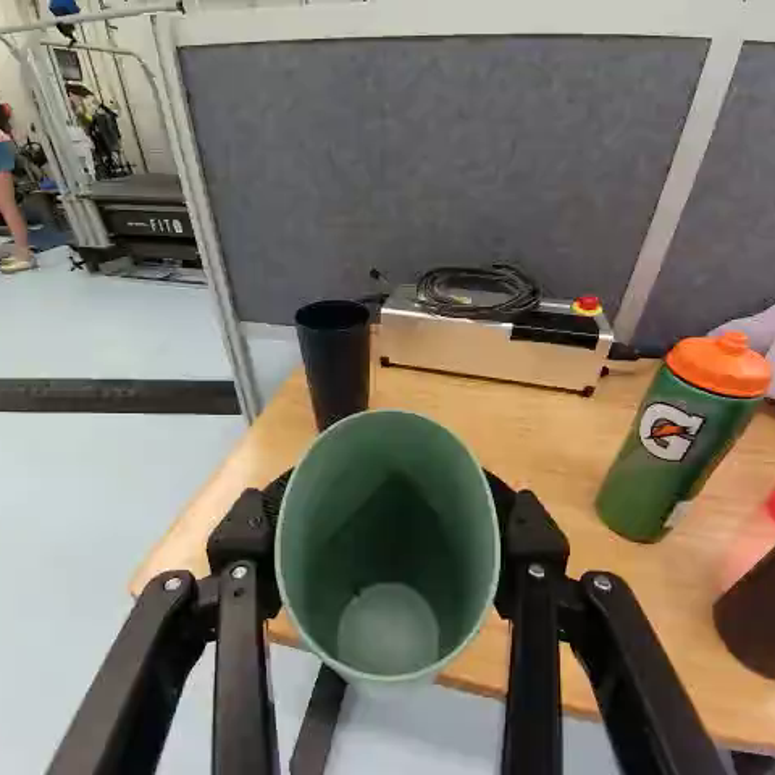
To check whether a tray fits between them, you run a ruler from the black cup at (328,338) toward the orange-capped green bottle at (711,380). Which way in the picture does it point, right or left?
Answer:
Right
Which would be the incorrect pick if the instruction was 'take the one on the right in this view', the black cup at (328,338) or the orange-capped green bottle at (711,380)?
Answer:
The black cup
